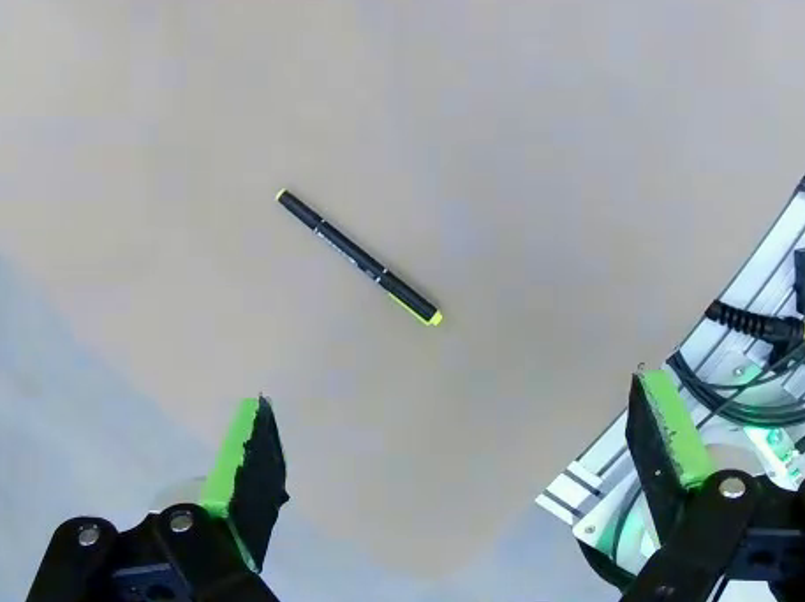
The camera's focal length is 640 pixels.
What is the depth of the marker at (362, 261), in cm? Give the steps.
True size ≈ 13.3 cm
Opposite edges: (279, 195), (439, 322)
Size in pixels = √((439 - 279)² + (322 - 195)²) = 204 px
Distance = focal length × true size / size in pixels = 640 × 13.3 / 204 = 41.7 cm
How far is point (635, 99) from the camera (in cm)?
38.0
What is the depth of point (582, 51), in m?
0.381
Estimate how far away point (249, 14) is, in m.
0.406
